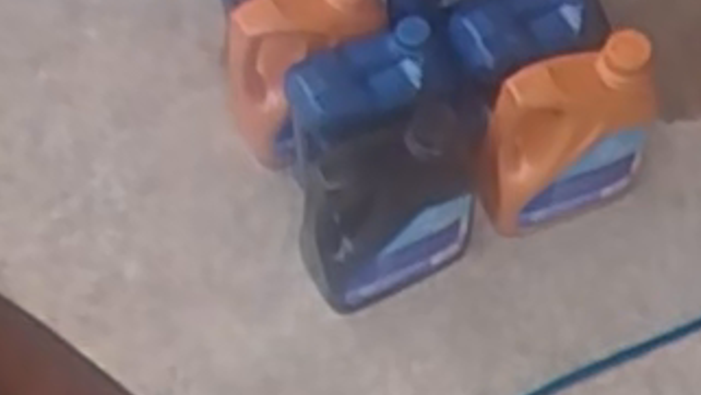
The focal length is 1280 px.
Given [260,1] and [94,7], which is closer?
[260,1]

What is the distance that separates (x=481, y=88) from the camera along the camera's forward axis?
151.2 cm

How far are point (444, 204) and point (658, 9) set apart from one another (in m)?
0.472

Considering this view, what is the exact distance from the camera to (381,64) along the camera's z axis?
1.507 metres

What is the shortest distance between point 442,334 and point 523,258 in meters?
0.142

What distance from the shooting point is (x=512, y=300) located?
5.323 ft

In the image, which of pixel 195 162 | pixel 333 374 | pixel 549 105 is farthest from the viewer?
pixel 195 162

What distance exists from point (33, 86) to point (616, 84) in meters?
0.872

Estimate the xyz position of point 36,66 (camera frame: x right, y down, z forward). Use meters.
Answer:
(-0.462, -0.193, 1.882)

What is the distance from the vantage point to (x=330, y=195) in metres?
1.426

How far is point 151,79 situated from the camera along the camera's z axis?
1.836 metres

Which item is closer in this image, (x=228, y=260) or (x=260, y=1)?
(x=260, y=1)

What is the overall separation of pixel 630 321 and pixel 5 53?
98.7 centimetres

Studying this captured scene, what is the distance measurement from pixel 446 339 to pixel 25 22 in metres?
0.801

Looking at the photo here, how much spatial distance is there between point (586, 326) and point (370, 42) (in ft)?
1.461

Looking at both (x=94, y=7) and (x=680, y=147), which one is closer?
(x=680, y=147)

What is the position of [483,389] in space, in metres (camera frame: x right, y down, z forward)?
(0.164, 0.236, 1.581)

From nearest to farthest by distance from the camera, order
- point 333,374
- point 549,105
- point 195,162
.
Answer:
point 549,105
point 333,374
point 195,162

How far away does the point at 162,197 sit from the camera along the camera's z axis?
1.725 metres

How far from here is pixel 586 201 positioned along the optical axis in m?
1.628

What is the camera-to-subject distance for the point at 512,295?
1623 millimetres

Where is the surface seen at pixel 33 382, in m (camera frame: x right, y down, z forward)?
(-0.114, 0.067, 0.465)

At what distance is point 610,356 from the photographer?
158.5cm
